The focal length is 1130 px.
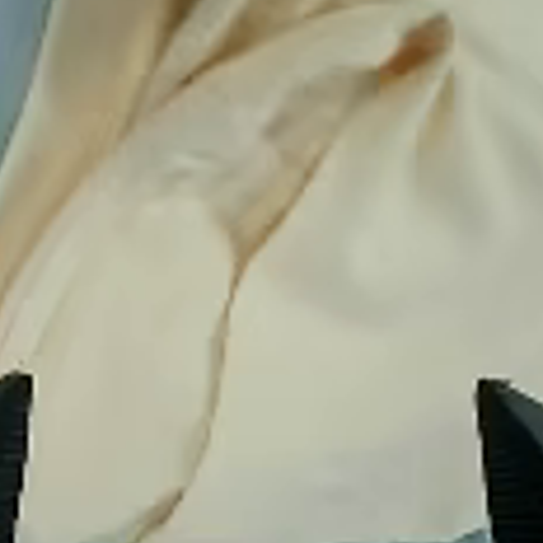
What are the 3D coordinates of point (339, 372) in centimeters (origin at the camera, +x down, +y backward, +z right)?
(3.0, -34.0, 2.0)

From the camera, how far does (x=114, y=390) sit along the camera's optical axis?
29.4 cm

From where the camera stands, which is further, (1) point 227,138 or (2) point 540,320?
(2) point 540,320

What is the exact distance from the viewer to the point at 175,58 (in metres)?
0.272

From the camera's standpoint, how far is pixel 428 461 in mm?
378

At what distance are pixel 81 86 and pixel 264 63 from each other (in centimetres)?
5.0

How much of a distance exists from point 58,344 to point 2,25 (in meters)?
0.080

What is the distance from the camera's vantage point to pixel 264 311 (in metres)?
0.315

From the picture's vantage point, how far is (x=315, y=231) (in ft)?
1.037

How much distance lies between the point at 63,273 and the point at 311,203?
76 mm

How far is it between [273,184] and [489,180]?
0.082m

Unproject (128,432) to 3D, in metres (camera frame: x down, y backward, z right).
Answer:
(0.043, -0.301, -0.038)

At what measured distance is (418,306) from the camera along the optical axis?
352 mm

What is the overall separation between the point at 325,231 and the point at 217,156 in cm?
4.6

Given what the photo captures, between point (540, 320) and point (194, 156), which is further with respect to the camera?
point (540, 320)

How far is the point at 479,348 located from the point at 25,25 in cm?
19.7

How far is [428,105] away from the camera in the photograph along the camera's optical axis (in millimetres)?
324

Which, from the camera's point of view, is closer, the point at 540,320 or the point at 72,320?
the point at 72,320

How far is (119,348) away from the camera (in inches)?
11.45

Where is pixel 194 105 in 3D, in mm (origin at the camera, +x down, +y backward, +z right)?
(-41, -277, -19)

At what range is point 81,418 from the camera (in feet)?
0.955
